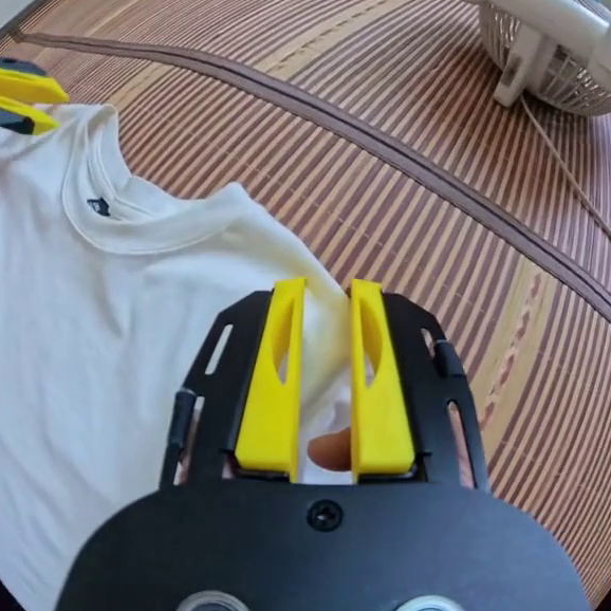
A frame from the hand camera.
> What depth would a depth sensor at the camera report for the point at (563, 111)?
27.4 cm.
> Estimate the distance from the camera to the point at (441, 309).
I'd say 21.1 cm.
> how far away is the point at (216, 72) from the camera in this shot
I'd estimate 26.5 cm.
